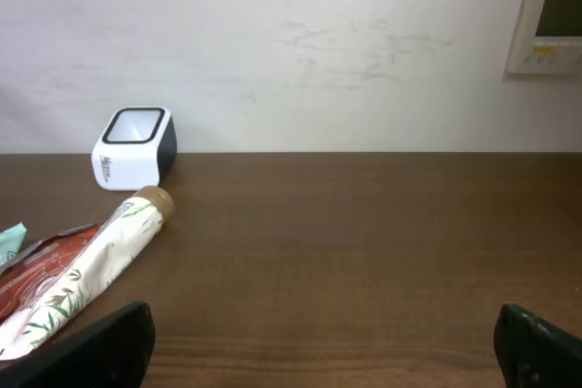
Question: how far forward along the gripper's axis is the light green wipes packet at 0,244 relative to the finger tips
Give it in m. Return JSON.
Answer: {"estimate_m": 0.214}

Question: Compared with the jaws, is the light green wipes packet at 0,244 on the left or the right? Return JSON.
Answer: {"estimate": "left"}

